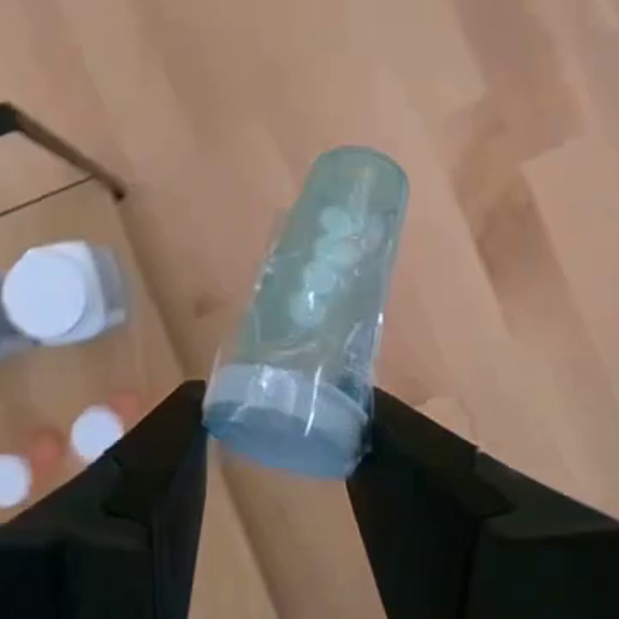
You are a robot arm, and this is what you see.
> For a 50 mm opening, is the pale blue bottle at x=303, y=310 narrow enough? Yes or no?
yes
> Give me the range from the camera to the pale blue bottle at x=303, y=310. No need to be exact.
4 in
